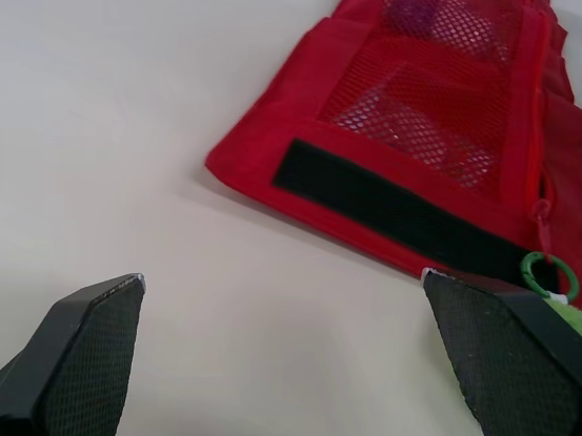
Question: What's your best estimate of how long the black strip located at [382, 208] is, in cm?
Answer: approx. 10.4 cm

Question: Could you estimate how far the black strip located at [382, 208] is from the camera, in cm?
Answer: approx. 16.9 cm

